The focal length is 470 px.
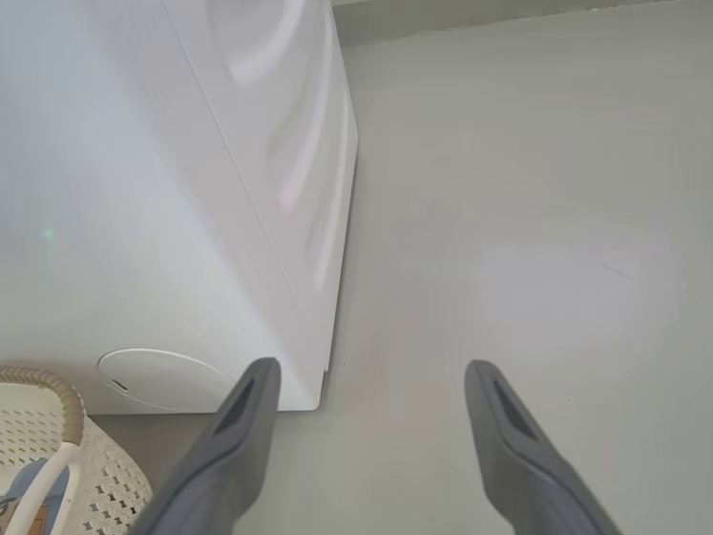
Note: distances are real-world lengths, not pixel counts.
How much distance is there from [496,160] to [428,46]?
37.5 centimetres

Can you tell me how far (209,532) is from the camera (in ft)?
0.22

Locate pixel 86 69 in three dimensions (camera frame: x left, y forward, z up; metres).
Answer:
(0.102, 0.189, 0.074)

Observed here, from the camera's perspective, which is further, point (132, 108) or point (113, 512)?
point (113, 512)

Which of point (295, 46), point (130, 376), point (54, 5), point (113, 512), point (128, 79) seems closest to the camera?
point (54, 5)

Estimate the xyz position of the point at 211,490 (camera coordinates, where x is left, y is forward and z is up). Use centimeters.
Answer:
(2.3, 7.1, -3.5)

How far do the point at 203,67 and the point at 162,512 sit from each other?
233 mm

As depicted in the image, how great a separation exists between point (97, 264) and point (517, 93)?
0.65 meters

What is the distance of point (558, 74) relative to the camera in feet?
2.44

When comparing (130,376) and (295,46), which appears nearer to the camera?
(130,376)

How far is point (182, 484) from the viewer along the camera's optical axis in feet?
0.23

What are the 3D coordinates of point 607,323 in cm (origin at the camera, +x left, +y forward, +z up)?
(-22.7, 42.0, -5.1)

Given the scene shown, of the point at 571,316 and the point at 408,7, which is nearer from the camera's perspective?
the point at 571,316

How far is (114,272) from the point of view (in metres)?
0.27

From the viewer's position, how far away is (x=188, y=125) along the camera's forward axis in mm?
232

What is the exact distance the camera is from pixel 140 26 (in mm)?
203

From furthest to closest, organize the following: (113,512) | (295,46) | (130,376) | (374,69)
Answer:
(374,69) > (295,46) > (130,376) > (113,512)

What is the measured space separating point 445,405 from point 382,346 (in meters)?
0.09

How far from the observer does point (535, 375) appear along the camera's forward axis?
398 mm

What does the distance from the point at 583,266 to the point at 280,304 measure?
31.7 centimetres

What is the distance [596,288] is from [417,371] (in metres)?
0.19

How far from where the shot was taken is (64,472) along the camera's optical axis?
0.30 metres

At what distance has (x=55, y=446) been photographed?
1.339ft
